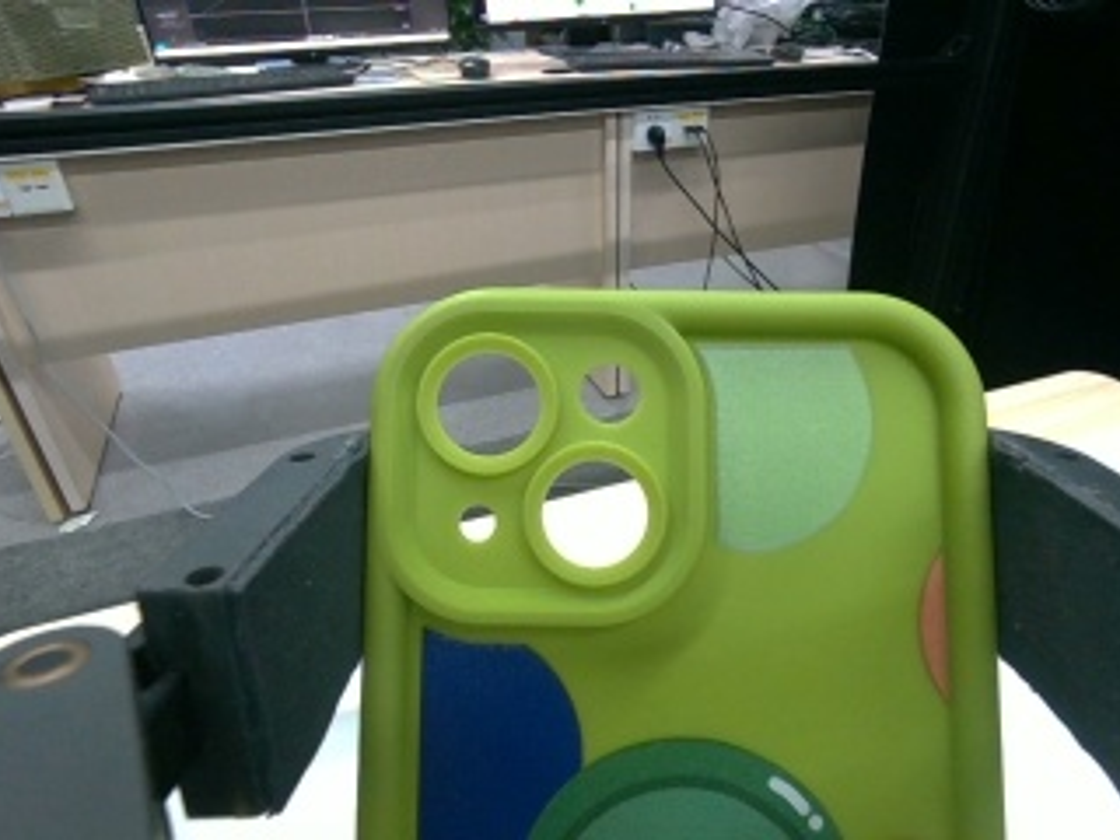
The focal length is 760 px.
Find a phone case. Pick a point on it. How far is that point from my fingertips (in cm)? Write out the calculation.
Where the fingertips would meet: at (673, 470), depth ~ 11.4 cm
Phone case: at (684, 649), depth ~ 8.8 cm
Forward = object depth - fingertip depth = 8.8 - 11.4 = -2.6 cm
Right of the fingertips ~ -0.1 cm
Down from the fingertips ~ 1.9 cm
Total distance = sqrt(forward**2 + right**2 + down**2) = sqrt((-2.6)**2 + (-0.1)**2 + 1.9**2) = 3.2 cm
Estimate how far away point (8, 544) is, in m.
1.42
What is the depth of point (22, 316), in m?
1.31
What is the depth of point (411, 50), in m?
1.68
